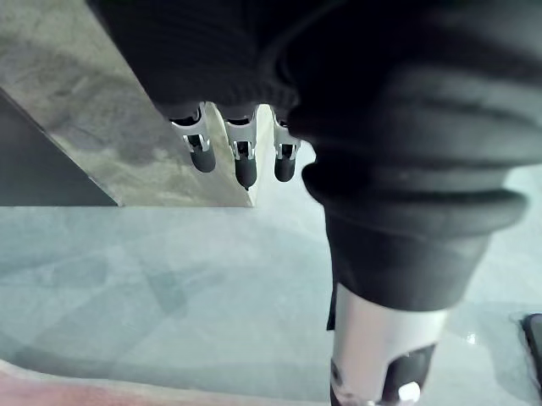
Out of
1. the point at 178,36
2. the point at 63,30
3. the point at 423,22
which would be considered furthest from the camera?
the point at 63,30

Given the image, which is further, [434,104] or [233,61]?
[233,61]

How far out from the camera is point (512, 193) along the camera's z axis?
0.055 m

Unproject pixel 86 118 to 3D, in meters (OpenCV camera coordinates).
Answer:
(-0.106, -0.051, 0.142)

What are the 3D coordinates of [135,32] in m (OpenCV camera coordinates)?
(-0.035, -0.043, 0.062)

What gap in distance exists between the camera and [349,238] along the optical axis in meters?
0.060

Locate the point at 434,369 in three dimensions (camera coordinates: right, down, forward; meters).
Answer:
(0.091, 0.092, 0.149)

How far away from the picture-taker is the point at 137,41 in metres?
0.065

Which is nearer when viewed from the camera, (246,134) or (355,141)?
(355,141)

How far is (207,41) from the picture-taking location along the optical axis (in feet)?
0.198

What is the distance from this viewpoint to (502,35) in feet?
0.129

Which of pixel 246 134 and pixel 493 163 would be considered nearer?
pixel 493 163

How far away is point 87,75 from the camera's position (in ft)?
0.389

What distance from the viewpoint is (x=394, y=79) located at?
4.5cm

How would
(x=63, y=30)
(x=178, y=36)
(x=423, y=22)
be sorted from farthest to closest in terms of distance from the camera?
(x=63, y=30), (x=178, y=36), (x=423, y=22)

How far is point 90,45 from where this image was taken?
0.348ft

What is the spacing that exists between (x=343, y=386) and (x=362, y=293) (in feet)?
0.121

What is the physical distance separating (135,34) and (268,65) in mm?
33

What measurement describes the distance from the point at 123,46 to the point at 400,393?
120mm

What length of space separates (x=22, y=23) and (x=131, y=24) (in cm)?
8.3

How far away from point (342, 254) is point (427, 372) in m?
0.042

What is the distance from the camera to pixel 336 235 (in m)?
0.064

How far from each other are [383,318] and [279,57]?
0.066 meters
